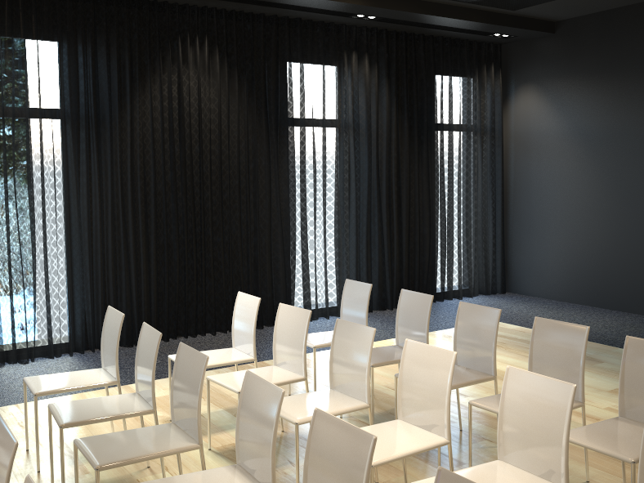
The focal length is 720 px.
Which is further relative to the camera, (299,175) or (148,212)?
(299,175)

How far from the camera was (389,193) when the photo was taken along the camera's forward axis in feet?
29.1

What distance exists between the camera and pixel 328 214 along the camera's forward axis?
859cm

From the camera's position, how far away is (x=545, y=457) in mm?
2955

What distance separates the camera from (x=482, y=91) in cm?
969

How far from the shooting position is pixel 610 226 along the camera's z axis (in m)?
8.80

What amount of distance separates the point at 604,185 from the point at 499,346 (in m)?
3.00

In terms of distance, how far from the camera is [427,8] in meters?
8.14

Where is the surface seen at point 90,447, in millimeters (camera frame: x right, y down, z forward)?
(-1068, 949, 3414)

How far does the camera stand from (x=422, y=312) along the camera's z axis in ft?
16.6

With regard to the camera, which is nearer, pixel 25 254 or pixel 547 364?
pixel 547 364

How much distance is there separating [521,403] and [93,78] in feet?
17.7

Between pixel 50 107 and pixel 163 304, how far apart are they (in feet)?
7.27

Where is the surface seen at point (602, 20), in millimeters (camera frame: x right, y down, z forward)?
(3436, -2710, 8687)

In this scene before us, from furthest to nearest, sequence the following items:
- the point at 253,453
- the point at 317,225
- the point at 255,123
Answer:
1. the point at 317,225
2. the point at 255,123
3. the point at 253,453

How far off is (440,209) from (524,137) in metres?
1.68

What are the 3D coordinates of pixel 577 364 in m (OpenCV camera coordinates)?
(1.40, 0.68, 3.95)

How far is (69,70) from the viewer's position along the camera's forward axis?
6.83 meters

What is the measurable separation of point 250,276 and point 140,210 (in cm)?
141

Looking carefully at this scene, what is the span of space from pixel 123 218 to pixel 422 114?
159 inches

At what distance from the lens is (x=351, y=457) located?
2.44m

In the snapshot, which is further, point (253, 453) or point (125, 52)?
point (125, 52)

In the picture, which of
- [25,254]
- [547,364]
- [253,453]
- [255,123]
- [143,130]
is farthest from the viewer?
[255,123]
